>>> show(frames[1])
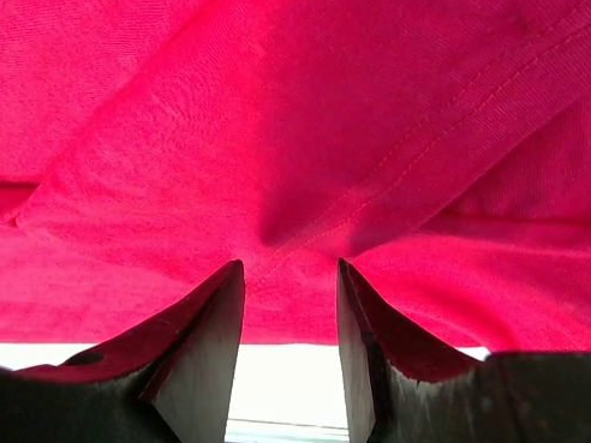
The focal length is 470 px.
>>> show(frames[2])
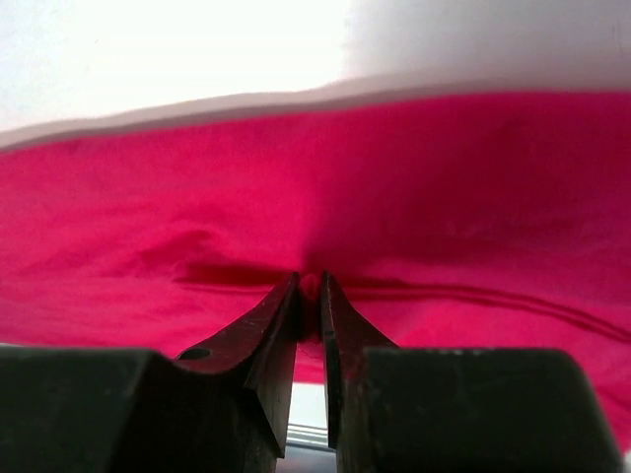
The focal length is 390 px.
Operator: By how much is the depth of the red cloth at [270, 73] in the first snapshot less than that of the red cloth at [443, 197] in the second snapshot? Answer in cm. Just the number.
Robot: 2.8
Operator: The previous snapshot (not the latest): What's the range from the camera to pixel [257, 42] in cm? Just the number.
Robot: 9.8
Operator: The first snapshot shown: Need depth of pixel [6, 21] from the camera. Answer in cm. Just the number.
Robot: 11.5
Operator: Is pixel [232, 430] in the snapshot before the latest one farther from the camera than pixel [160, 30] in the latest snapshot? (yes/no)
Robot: yes
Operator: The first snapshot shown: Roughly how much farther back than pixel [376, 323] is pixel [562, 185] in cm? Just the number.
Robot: 2.9
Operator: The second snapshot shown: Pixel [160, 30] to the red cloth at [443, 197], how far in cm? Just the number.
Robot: 10.3
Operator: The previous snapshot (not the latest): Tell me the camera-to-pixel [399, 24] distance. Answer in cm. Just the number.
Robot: 9.1
